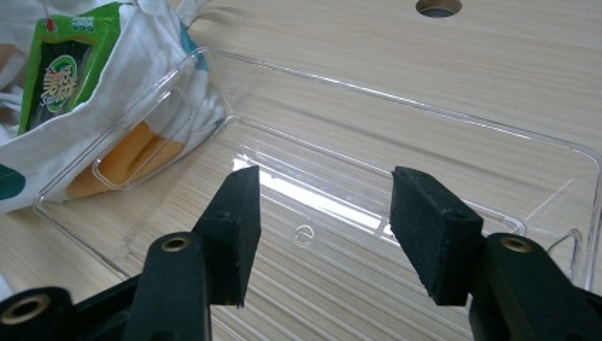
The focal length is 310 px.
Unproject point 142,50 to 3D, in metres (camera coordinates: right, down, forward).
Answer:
(-0.112, -0.085, 0.217)

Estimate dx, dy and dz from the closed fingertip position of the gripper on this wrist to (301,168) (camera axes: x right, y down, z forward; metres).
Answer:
(-0.008, -0.008, 0.142)

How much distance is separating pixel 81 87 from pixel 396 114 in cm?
26.0

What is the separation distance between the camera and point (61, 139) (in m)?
0.193

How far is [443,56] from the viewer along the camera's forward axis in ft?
0.996

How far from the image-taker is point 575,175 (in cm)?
21.5

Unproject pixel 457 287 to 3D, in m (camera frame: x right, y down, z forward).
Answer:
(0.038, 0.029, 0.075)

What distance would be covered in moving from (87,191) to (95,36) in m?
0.126

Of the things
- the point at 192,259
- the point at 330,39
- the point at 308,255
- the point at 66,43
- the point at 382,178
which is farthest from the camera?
the point at 330,39

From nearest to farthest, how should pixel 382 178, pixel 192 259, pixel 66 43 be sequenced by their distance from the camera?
pixel 192 259 < pixel 382 178 < pixel 66 43

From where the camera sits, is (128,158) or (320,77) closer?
(128,158)

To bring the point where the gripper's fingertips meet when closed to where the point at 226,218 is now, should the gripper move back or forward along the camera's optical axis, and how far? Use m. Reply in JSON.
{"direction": "back", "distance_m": 0.039}

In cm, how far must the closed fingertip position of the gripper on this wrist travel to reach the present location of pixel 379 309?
11.5

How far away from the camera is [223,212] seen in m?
0.076

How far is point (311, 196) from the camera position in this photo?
0.238 m

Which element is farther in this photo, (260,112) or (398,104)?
(260,112)

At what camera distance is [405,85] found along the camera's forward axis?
0.289 meters

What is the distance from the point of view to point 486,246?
68 millimetres

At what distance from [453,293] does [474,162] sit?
0.614ft

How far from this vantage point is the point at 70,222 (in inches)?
10.32

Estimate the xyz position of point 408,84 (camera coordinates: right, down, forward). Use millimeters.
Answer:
(101, -80, 289)

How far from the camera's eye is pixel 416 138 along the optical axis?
9.98 inches

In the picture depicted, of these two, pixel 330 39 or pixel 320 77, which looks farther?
pixel 330 39

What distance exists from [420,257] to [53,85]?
32.5 cm

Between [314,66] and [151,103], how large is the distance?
0.171 meters

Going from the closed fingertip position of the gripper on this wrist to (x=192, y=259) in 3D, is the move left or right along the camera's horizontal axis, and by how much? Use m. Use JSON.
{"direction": "left", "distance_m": 0.031}

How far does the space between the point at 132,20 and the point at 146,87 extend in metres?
0.049
